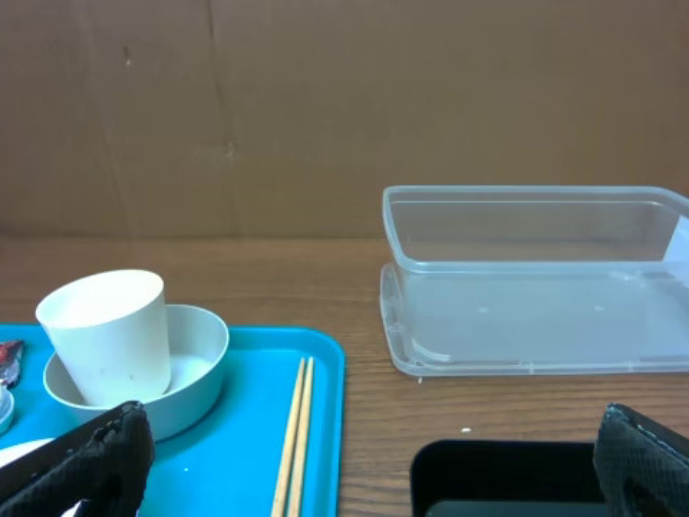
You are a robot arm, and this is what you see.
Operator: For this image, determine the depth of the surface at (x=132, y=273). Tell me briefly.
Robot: Depth: 0.36m.
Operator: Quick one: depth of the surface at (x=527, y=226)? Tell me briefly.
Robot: Depth: 0.50m.
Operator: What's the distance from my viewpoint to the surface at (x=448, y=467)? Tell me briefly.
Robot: I'd say 0.27m.
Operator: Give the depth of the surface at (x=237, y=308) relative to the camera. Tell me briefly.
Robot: It's about 0.49m away.
